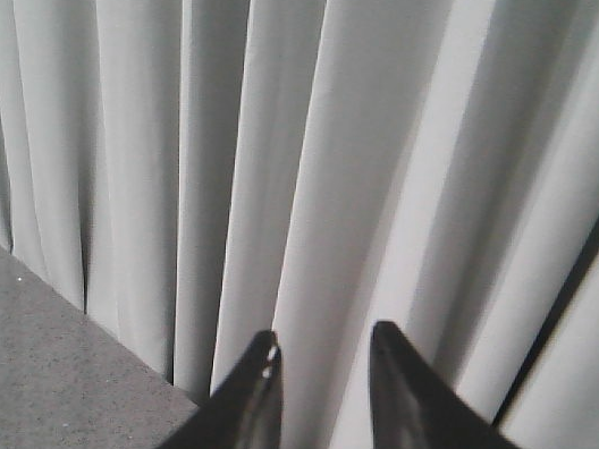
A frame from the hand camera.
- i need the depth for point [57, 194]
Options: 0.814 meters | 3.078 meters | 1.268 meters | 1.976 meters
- 0.814 meters
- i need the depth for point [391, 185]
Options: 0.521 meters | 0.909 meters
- 0.521 meters
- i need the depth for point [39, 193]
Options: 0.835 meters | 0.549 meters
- 0.835 meters
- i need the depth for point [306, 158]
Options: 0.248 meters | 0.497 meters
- 0.497 meters
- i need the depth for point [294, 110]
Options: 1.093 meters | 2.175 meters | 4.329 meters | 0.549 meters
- 0.549 meters
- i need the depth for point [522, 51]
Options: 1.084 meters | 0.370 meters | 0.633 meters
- 0.370 meters
